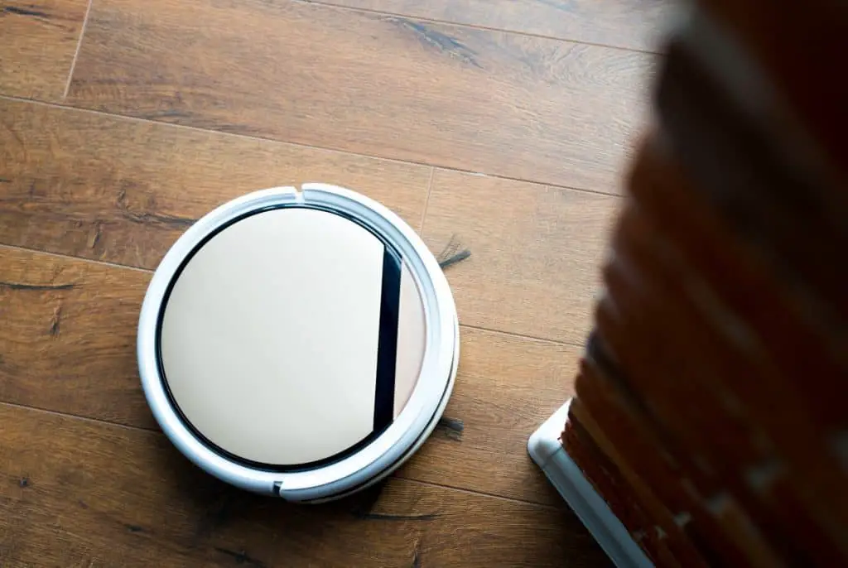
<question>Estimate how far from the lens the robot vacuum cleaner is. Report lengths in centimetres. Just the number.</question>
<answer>112.8</answer>
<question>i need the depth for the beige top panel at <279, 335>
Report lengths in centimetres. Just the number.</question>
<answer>112.9</answer>
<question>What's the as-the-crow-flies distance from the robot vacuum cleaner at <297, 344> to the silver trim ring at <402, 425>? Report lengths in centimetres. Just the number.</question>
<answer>12.3</answer>
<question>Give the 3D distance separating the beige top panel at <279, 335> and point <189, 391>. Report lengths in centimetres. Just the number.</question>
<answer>9.9</answer>
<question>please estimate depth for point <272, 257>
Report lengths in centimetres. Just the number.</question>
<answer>114.9</answer>
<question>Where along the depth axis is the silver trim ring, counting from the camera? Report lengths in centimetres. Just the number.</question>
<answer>112.7</answer>
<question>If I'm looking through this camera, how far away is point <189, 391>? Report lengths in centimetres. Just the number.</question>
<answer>113.3</answer>
